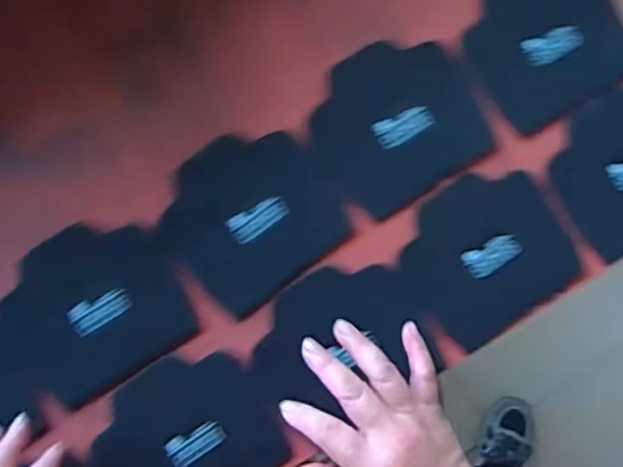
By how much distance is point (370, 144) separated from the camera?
1.620ft

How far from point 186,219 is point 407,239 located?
6.82 inches

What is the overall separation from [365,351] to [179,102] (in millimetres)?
248

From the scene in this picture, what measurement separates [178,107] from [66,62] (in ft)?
0.305

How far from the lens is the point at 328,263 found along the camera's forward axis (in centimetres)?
49.0

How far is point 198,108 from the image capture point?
0.513 m

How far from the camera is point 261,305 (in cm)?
49.4

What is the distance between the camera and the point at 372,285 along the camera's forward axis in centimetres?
48.2

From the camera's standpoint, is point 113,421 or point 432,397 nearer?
point 432,397

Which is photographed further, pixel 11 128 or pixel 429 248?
pixel 11 128

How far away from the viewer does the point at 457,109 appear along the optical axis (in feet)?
1.603

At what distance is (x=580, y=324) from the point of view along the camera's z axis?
53.03 inches

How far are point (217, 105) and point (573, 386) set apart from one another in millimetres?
1158

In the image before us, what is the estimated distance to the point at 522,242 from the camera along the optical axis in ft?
1.558

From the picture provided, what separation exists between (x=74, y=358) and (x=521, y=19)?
0.439 m

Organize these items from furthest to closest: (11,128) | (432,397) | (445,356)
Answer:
(11,128)
(445,356)
(432,397)

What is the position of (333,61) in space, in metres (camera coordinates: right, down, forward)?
(0.021, -0.135, 0.501)

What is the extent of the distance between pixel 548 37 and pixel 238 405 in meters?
0.379

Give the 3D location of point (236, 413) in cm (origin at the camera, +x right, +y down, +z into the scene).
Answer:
(-5.5, 13.9, 49.3)

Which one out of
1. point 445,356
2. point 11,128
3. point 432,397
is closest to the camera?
point 432,397

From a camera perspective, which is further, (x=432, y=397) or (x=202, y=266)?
(x=202, y=266)

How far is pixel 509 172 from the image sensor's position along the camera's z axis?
477mm

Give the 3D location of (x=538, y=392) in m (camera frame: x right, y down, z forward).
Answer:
(0.526, 0.368, 1.363)
